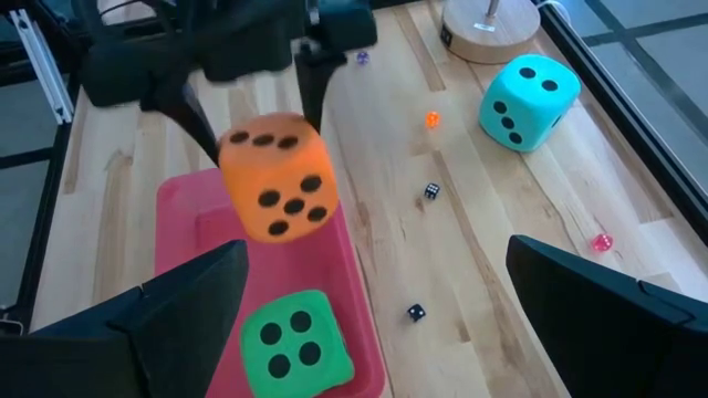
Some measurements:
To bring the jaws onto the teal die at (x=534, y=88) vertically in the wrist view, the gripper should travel 3.0 centimetres up.
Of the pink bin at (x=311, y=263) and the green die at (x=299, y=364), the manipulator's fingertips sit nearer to the green die.
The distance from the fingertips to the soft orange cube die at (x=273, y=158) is 17.0 centimetres.
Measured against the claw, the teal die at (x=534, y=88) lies right.
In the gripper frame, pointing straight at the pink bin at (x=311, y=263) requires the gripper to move down.
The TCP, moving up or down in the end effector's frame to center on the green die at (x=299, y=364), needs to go 16.2 centimetres down.
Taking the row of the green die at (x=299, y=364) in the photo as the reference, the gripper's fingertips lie above it.
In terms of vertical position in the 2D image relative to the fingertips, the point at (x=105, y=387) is further down.
